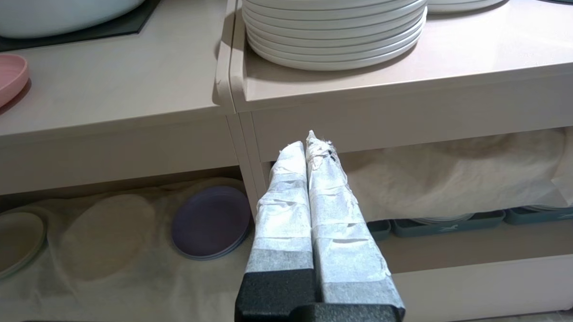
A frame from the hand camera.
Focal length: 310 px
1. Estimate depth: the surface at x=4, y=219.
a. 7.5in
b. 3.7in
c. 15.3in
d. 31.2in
d.
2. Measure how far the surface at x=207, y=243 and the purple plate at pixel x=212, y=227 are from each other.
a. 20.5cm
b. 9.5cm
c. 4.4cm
c.
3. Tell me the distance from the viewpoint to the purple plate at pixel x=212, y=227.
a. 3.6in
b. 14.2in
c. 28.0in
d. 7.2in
c.
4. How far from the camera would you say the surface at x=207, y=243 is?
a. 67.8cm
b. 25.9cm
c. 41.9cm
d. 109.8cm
a.
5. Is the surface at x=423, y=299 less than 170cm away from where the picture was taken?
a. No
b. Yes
b.
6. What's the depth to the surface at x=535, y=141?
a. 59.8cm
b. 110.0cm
a.
